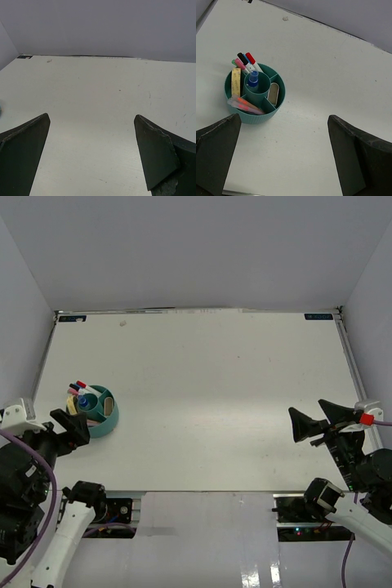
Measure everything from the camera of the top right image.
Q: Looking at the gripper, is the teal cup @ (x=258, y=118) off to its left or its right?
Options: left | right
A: left
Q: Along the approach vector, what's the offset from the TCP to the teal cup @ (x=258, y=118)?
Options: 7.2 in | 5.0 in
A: 5.0 in
